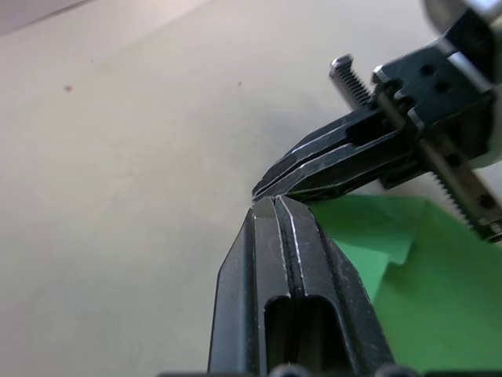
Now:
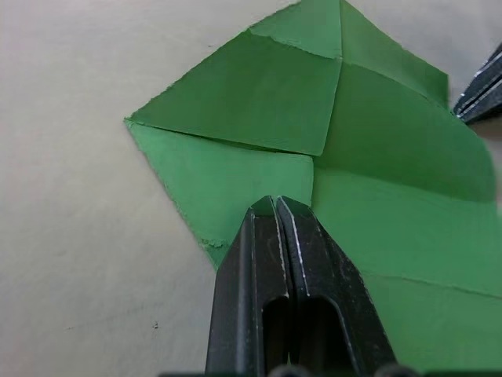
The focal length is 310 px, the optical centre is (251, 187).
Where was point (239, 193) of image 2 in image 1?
hidden
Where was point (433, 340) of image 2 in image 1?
out of view
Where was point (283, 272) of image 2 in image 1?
on the gripper
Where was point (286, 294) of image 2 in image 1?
on the gripper
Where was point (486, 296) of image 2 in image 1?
out of view
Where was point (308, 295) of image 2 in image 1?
on the gripper
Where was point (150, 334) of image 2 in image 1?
out of view
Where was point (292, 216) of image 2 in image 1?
on the gripper
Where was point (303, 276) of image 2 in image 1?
on the gripper
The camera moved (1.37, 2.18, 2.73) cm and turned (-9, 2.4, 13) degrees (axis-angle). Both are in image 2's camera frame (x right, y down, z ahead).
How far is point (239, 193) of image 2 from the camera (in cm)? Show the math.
Same point in image 1: hidden, so can't triangulate
Depth by eye ≈ 10.1 cm
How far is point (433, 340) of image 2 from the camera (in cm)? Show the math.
Same point in image 1: out of view, so can't triangulate
Depth by eye ≈ 9.3 cm
